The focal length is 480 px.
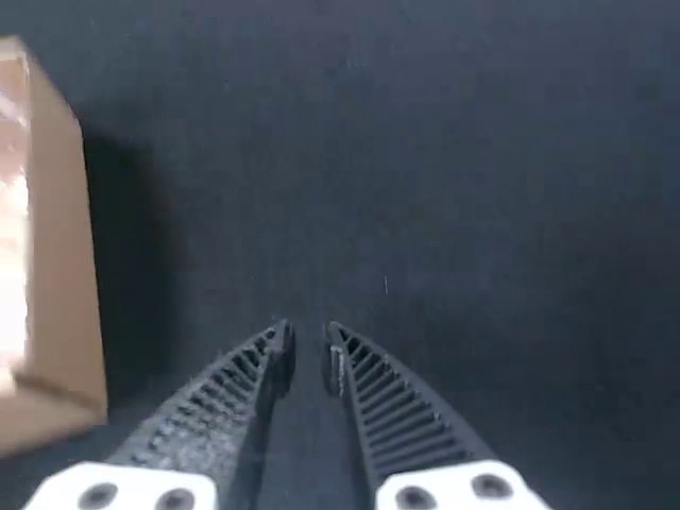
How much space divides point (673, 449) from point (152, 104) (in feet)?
0.856

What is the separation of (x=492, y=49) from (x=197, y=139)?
14.7 cm

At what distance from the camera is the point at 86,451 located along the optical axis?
7.05 inches

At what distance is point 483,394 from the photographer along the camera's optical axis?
0.581ft

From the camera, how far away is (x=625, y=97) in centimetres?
21.9

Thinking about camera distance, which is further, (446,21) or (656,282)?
(446,21)

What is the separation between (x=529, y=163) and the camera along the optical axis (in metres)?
0.208

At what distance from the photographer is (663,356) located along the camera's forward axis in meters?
0.176

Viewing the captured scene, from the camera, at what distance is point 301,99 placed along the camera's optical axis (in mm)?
234

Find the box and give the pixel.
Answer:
[48,266]

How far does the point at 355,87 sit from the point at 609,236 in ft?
0.428

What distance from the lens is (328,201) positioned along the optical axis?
21.2 centimetres

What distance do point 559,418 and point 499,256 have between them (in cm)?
6.3

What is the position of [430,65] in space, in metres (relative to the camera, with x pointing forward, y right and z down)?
(0.233, 0.047, -0.090)

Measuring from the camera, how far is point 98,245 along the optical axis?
21.2 cm

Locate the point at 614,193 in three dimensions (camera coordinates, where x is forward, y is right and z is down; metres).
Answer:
(0.202, 0.117, -0.024)
